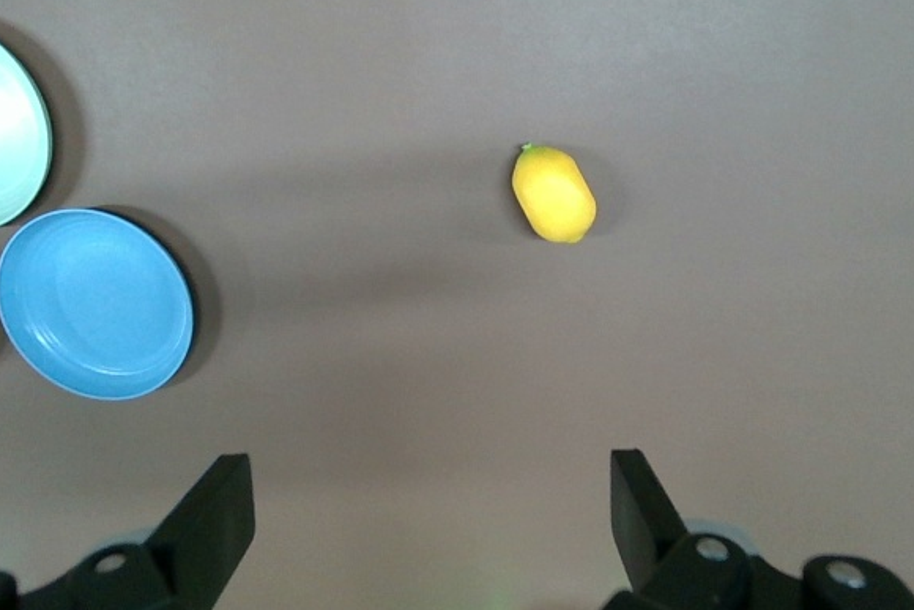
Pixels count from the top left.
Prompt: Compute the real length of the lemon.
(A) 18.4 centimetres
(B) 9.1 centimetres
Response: B

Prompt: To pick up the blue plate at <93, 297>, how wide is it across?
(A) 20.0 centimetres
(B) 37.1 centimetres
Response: A

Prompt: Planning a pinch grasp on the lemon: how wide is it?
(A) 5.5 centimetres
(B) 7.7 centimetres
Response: A

